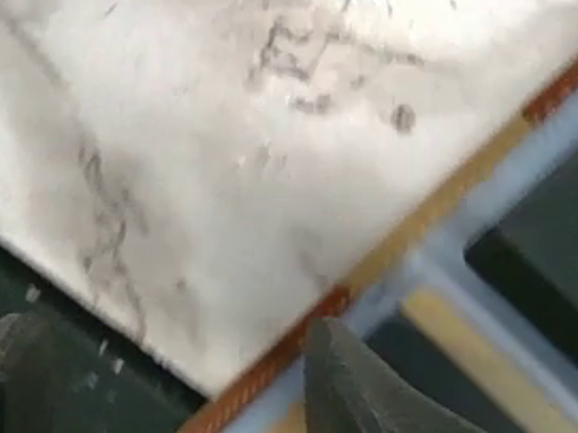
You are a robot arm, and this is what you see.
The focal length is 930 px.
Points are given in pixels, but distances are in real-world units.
As the crow flies, the point at <120, 65> to the point at <65, 118> is 1.8cm.
Of the point at <562, 58> and the point at <65, 118>, the one sitting further away is the point at <65, 118>.
In this photo, of the point at <197, 397> and the point at <530, 203>, the one closer to the camera is the point at <530, 203>.
The distance from the camera to the point at <269, 79> is 16.4cm.
The distance separating the point at <562, 58> and the point at <269, 79> is roughly 4.9cm.
Measured in 3D, the distance from the point at <197, 397> to the point at <532, 15> is 9.9cm.
